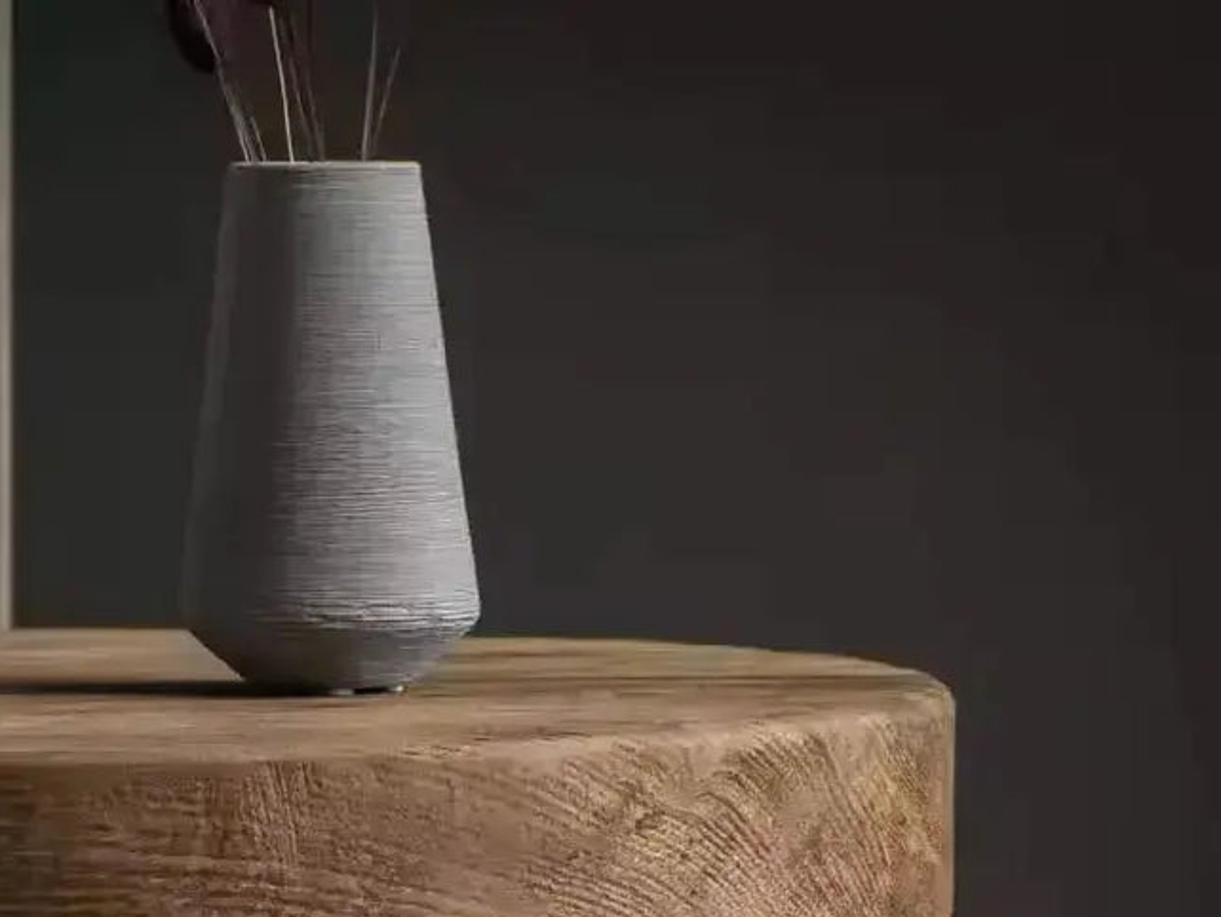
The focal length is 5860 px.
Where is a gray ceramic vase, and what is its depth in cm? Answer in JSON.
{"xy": [326, 436], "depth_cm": 158.5}
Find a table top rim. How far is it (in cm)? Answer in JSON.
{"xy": [42, 699], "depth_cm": 160.9}
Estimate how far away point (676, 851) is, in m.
1.456
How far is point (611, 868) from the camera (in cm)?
144.5
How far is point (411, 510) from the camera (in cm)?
159.3
